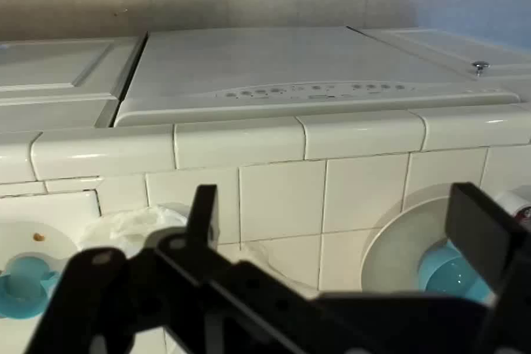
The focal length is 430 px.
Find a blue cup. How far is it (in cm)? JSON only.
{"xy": [17, 293], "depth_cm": 54.4}
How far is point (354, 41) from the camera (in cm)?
107.7
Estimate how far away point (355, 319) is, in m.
0.090
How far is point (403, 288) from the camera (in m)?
0.631
